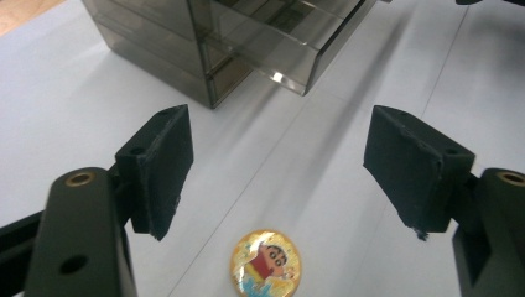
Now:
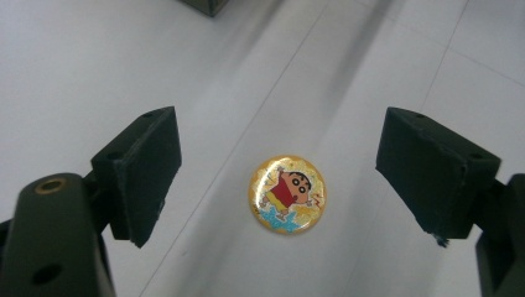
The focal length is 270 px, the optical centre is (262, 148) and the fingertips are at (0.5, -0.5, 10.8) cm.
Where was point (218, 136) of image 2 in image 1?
[208, 210]
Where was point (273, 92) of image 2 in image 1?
[259, 172]
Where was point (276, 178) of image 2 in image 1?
[255, 251]
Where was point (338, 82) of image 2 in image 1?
[317, 163]
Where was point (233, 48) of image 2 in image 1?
[228, 135]
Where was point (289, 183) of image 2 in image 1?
[267, 256]
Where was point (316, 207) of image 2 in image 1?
[290, 280]
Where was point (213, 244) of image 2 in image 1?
out of view
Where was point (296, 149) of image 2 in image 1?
[275, 224]
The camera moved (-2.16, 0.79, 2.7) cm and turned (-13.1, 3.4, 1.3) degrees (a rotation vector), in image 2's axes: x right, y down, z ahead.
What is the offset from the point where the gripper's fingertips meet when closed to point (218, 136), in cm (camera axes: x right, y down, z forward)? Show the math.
In image 1: (208, 210)
Lens distortion: small
Corrected for the turn = (208, 210) rotated by (13.1, -3.4, -1.3) degrees = (193, 149)
Disparity in x = 193 - 218 = -25 px
Pixels from centre = 193 - 262 = -69 px
Depth = (focal length · move right - pixels from centre · move ahead) / disparity = (270 · (-2.16) - (-69) · 2.7) / (-25) = (-583.2 - (-186.3)) / (-25) = -396.9 / (-25) = 15.9 cm
Right of the camera = (x - centre x) · depth / focal length = (218 - 262) · 15.9 / 270 = -2.6 cm
Down from the camera = (y - centre y) · depth / focal length = (136 - 148) · 15.9 / 270 = -0.7 cm
From the fingertips = (right, down, depth) - fingertips = (-2.6, -0.7, 15.9) - (0.5, -0.5, 10.8) = (-3.1, -0.2, 5.1) cm
Would the fingertips close on that exact spot? no
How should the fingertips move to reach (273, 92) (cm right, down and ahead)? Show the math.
In image 1: (259, 172)
Lens distortion: small
Corrected for the turn = (259, 172) rotated by (13.1, -3.4, -1.3) degrees = (243, 110)
Disparity in x = 243 - 273 = -30 px
Pixels from centre = 243 - 262 = -19 px
Depth = (focal length · move right - pixels from centre · move ahead) / disparity = (270 · (-2.16) - (-19) · 2.7) / (-30) = (-583.2 - (-51.3)) / (-30) = -531.9 / (-30) = 17.7 cm
Right of the camera = (x - centre x) · depth / focal length = (273 - 262) · 17.7 / 270 = 0.7 cm
Down from the camera = (y - centre y) · depth / focal length = (92 - 148) · 17.7 / 270 = -3.7 cm
From the fingertips = (right, down, depth) - fingertips = (0.7, -3.7, 17.7) - (0.5, -0.5, 10.8) = (0.2, -3.2, 6.9) cm
Would the fingertips close on that exact spot? no
